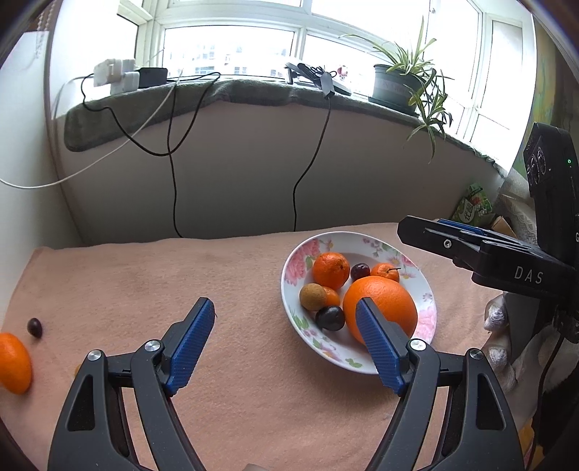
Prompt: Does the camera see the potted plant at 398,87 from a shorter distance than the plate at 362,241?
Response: No

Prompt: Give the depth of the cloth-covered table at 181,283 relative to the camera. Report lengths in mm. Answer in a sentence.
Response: The cloth-covered table at 181,283 is at a depth of 225 millimeters.

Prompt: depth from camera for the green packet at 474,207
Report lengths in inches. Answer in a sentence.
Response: Looking through the camera, the green packet at 474,207 is about 23.2 inches away.

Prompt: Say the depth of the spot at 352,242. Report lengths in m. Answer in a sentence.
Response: Seen from the camera, the spot at 352,242 lies at a depth of 0.276 meters.

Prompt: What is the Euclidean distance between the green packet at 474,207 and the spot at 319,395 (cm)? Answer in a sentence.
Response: The actual distance between the green packet at 474,207 and the spot at 319,395 is close to 83.3 centimeters.

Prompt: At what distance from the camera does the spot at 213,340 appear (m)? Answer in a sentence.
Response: From the viewpoint of this photo, the spot at 213,340 is 0.184 meters away.

